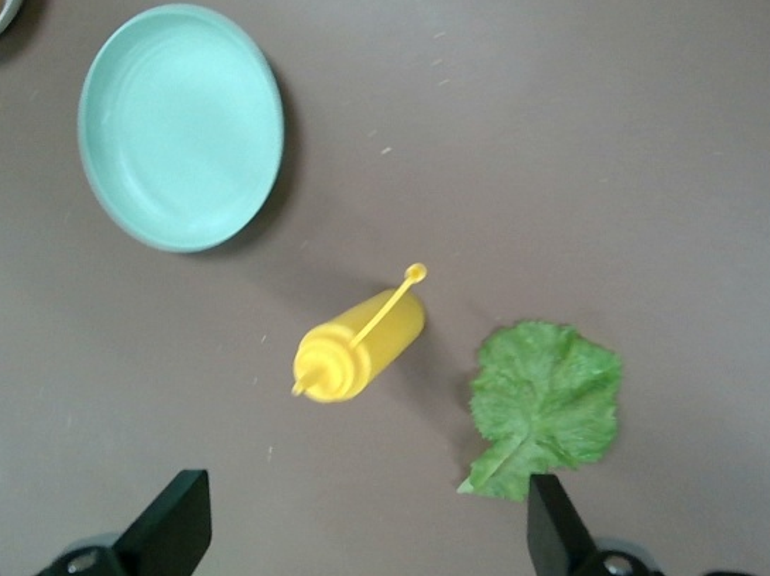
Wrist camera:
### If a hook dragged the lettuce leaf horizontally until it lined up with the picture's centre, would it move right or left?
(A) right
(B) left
B

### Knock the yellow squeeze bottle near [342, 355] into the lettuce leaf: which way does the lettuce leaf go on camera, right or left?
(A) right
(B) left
A

